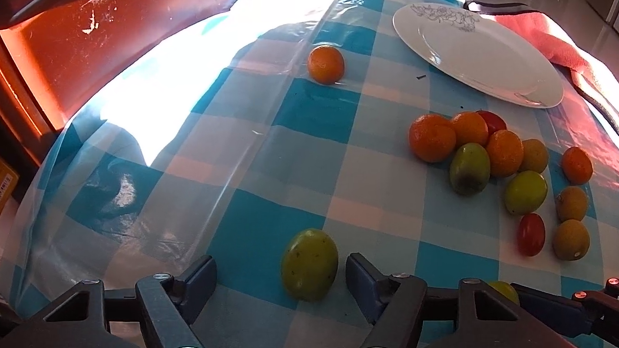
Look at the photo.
If you had to point to where the white plate at <478, 56> isn't, would you point right or left of centre? -> Left
Assuming the speckled green fruit at <309, 264> and the single orange fruit at <326, 64> were identical in real size, which would cover fewer pixels, the speckled green fruit at <309, 264> or the single orange fruit at <326, 64>? -> The single orange fruit
Moving at the same steady speed straight from the camera, which could the gripper reach last, the single orange fruit at <326, 64> or the speckled green fruit at <309, 264>? -> The single orange fruit
